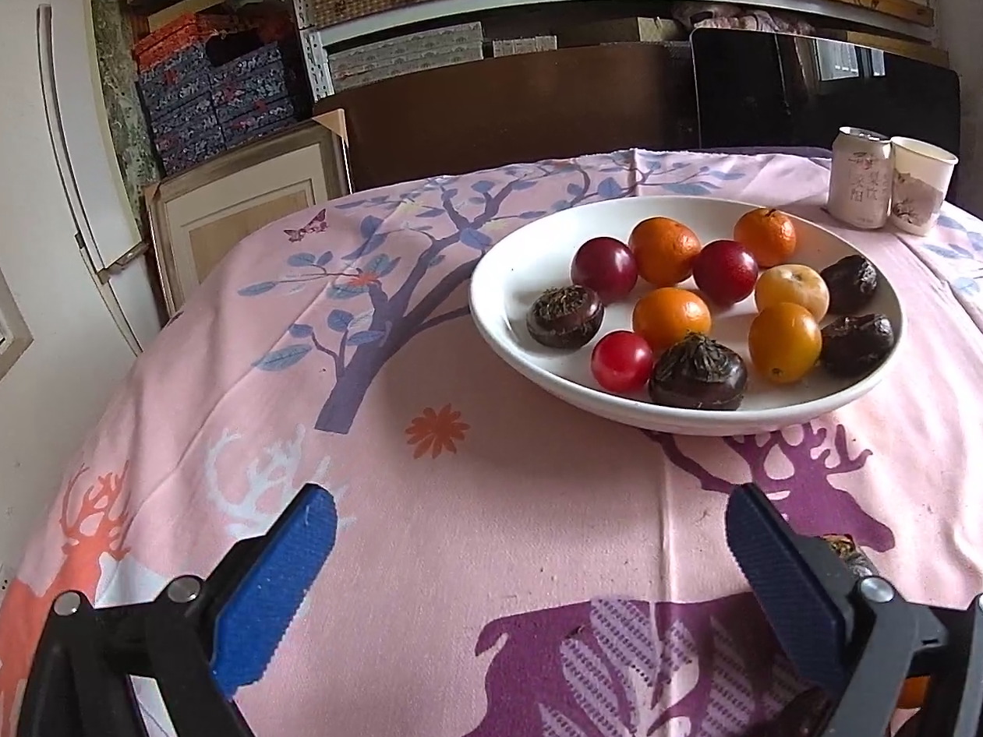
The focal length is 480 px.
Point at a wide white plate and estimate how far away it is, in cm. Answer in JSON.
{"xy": [525, 263], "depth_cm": 32.1}
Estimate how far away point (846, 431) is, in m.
0.190
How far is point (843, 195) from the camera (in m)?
0.361
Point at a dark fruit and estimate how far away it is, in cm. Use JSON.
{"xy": [564, 319], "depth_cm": 24.4}
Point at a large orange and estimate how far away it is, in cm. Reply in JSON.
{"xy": [663, 245], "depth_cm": 27.6}
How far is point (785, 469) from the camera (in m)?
0.183
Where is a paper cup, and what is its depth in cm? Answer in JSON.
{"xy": [924, 203], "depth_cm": 31.9}
